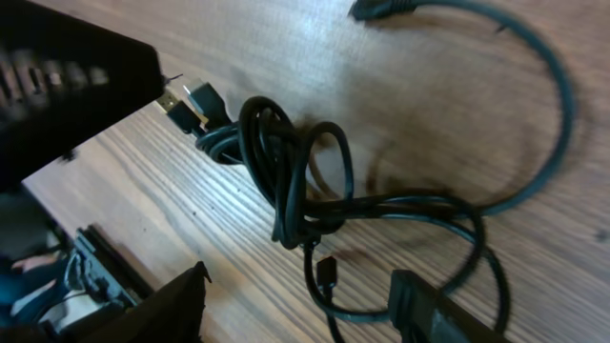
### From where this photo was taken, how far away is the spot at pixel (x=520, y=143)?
16.2 centimetres

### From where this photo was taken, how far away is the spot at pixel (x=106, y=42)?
8.1 centimetres

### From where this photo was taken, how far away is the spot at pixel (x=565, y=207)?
15.7 centimetres

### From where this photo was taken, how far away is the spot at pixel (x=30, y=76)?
7.4 centimetres

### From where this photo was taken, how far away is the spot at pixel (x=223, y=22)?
25.0 centimetres

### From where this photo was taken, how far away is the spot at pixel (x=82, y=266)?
39.2 centimetres

